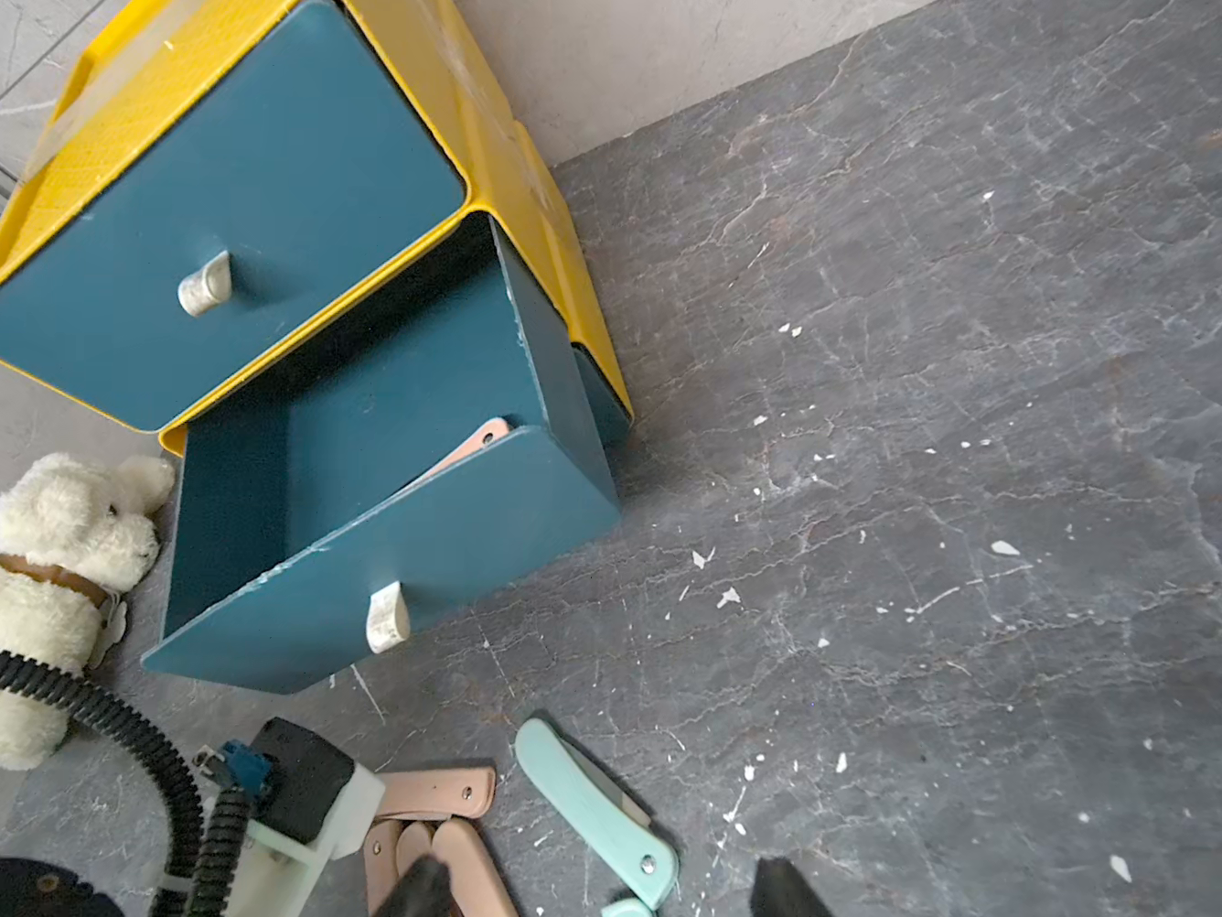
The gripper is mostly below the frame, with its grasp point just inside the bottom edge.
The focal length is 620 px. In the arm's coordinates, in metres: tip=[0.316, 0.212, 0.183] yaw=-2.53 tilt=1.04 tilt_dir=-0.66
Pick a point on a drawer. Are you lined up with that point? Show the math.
Drawer: pixel (302, 174)
Spot straight below the gripper: (816, 892)
Offset right in the picture ≈ -0.103 m
Offset up in the picture ≈ 0.196 m
Picture right, in the arm's axes = (cos(yaw), sin(yaw)) = (cos(-2.53), sin(-2.53)) = (-0.819, -0.574)
Picture up, in the arm's axes = (-sin(yaw), cos(yaw)) = (0.574, -0.819)
Move = offset right × picture right + offset up × picture up = -0.103 × (-0.819, -0.574) + 0.196 × (0.574, -0.819) = (0.197, -0.101) m
New position = tip + move = (0.316, 0.212) + (0.197, -0.101) = (0.513, 0.111) m
Distance to move = √(0.197² + (-0.101)²) = 0.221 m
Lined up (within 0.02 m)? 0.221 ≥ 0.02, so no
